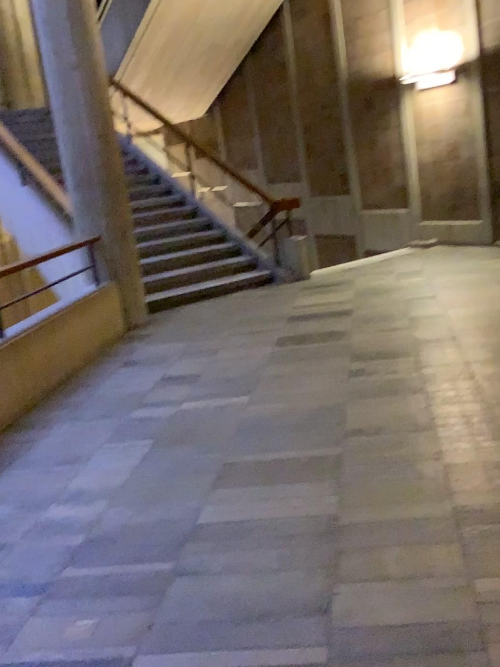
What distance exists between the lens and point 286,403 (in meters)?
4.37

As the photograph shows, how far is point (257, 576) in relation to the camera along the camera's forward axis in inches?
107

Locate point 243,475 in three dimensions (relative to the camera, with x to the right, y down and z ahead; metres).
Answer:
(-0.03, 0.65, 3.55)

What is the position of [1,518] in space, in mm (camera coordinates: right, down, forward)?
(-1099, 817, 3506)

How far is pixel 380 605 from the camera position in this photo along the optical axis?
8.00 feet

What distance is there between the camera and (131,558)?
9.77 ft

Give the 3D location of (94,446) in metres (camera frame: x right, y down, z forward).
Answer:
(-0.83, 0.60, 4.20)

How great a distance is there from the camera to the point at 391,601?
2.45 meters

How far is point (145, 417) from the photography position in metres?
4.51

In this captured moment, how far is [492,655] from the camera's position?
2130 mm

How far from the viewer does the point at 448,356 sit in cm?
477

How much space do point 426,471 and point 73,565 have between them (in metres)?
1.49

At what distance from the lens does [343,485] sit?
3.30m
